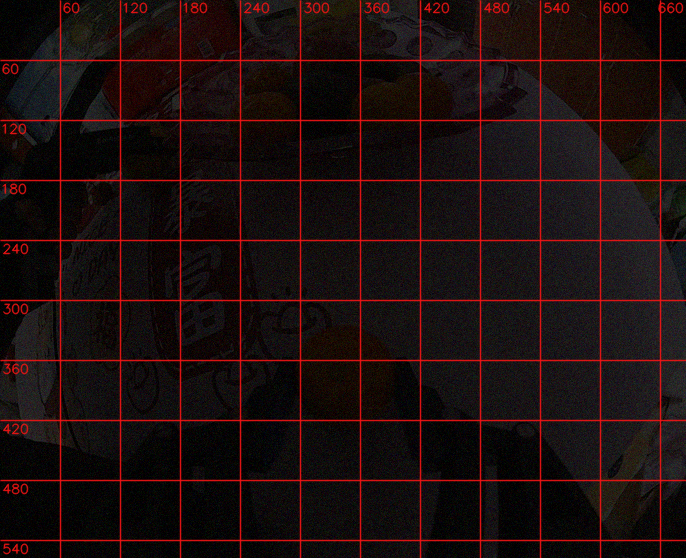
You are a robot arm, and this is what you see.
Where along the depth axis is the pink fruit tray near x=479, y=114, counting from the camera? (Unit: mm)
Relative to the camera, the pink fruit tray near x=479, y=114 sits at a depth of 91 mm.
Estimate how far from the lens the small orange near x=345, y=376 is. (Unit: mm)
Seen from the camera, the small orange near x=345, y=376 lies at a depth of 98 mm.
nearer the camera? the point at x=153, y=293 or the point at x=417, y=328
Of the point at x=153, y=293 and the point at x=417, y=328, nearest the camera position is the point at x=417, y=328.
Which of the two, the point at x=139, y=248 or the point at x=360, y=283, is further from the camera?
Comparing the point at x=139, y=248 with the point at x=360, y=283, the object at greater depth is the point at x=139, y=248.
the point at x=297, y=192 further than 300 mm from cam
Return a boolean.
False
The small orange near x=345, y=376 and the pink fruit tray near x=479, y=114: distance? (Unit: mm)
The small orange near x=345, y=376 and the pink fruit tray near x=479, y=114 are 135 mm apart.
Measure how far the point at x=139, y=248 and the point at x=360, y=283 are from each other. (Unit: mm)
The point at x=139, y=248 and the point at x=360, y=283 sit about 200 mm from each other.
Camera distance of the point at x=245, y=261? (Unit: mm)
The z-distance from the camera to the point at x=245, y=261 is 160 mm.
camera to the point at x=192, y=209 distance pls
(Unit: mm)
Looking through the camera, the point at x=192, y=209 is about 183 mm away.
